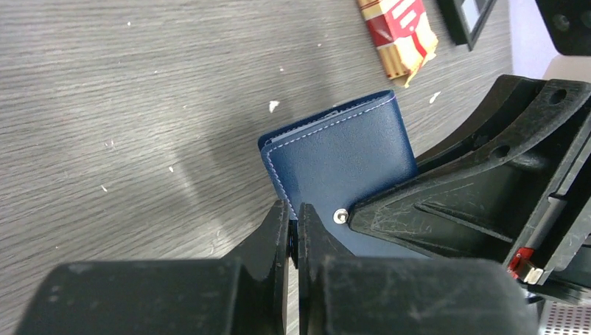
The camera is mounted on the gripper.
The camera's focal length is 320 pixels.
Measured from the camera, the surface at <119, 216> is 6in away.
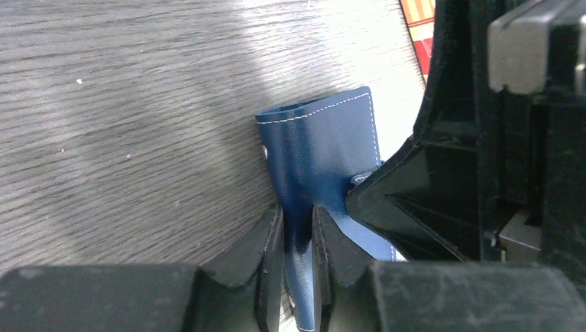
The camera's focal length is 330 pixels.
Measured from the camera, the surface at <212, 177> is 5in away.
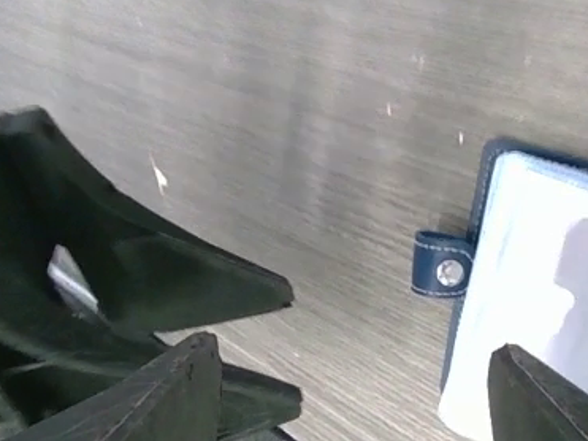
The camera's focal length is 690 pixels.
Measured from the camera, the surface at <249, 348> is 14in away.
